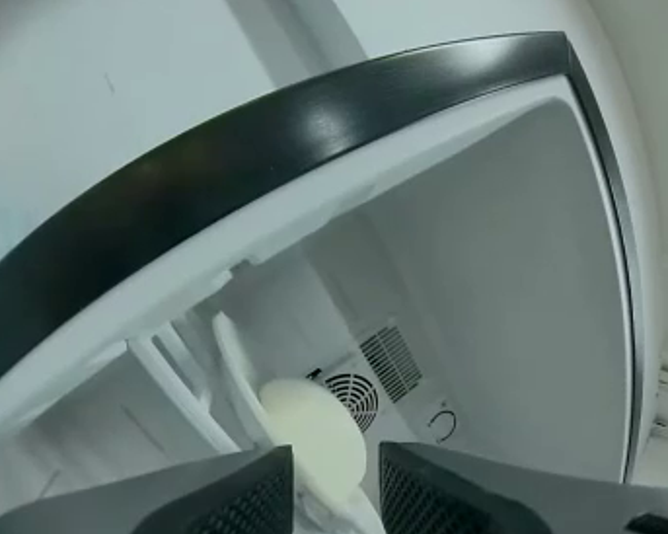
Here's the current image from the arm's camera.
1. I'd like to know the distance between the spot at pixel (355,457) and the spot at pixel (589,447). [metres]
0.203 m
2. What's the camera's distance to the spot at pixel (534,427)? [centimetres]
21.8 cm
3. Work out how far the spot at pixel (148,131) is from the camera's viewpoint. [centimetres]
53.5 cm
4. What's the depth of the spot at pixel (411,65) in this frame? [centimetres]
6.9 cm
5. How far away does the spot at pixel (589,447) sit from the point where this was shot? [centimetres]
16.3 cm
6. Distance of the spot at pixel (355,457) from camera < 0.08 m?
nope
